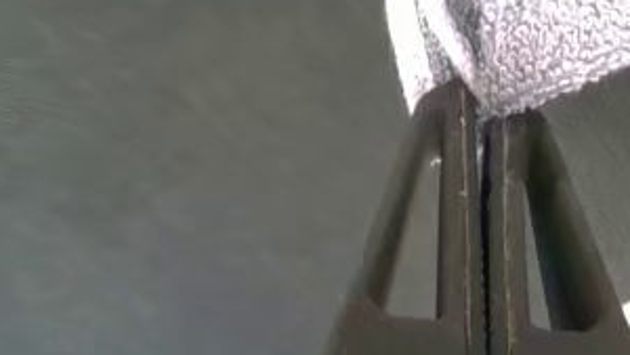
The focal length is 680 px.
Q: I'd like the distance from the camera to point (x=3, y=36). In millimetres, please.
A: Around 212 mm.
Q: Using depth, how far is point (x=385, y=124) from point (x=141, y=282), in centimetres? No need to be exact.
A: I get 12 cm.
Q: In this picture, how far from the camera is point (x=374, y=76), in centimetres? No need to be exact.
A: That's 19 cm.
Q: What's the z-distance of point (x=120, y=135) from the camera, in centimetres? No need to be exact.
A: It's roughly 22 cm from the lens.
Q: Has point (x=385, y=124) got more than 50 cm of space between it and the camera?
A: No.
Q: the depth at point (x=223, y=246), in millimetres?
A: Point (x=223, y=246) sits about 242 mm away.
